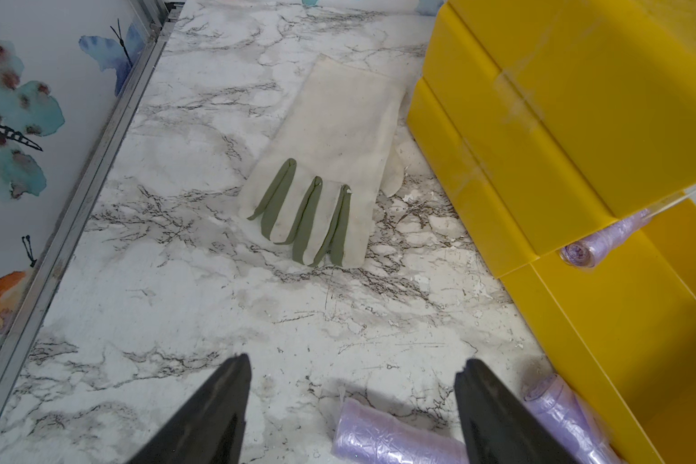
What's the span of the yellow drawer at <555, 206> along its longest direction (centimeters)?

19.6 cm

Does the glove at <311, 187> fit in 30 cm of space side to side? Return a boolean.

true

Which is further off, the glove at <311, 187> or the yellow drawer at <555, 206>?

the glove

Estimate the camera's range to the lilac roll at <371, 438>. (in centimeters)

23.0 cm

What is the Euclidean distance between the lilac roll at <371, 438> and the glove at <311, 187> (centimeters)?

21.6 cm

